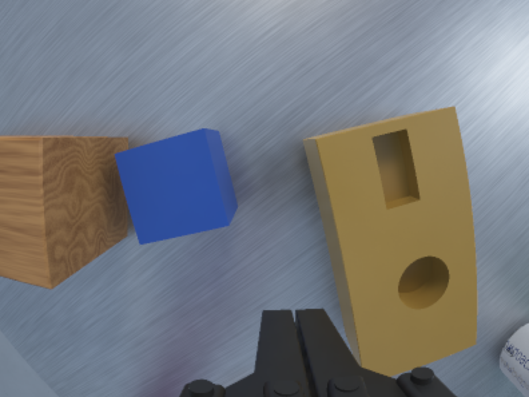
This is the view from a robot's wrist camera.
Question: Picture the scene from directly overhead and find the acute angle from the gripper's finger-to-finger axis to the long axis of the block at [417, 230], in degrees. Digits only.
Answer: 76

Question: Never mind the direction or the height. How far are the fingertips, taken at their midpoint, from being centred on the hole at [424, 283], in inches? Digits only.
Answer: 3

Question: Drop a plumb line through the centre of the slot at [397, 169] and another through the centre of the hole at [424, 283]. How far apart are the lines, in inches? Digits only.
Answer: 2

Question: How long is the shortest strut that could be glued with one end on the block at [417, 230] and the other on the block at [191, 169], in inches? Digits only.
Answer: 2

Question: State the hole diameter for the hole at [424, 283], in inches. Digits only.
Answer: 1

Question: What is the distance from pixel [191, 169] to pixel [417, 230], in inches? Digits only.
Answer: 4

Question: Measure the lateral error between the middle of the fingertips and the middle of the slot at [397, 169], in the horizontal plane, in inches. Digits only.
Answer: 3

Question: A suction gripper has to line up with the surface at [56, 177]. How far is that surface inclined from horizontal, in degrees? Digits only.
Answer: 90

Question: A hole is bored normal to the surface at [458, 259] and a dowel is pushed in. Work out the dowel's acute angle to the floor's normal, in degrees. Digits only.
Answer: 0

